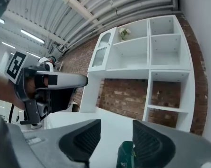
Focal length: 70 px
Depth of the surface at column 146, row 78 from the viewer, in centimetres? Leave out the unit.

62.9

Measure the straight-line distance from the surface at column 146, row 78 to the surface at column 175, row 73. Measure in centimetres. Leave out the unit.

30.3

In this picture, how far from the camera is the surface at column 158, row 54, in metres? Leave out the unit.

0.616

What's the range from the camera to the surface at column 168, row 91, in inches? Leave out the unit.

21.2

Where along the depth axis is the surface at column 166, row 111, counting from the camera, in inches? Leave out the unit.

20.0

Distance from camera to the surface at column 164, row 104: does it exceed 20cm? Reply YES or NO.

YES

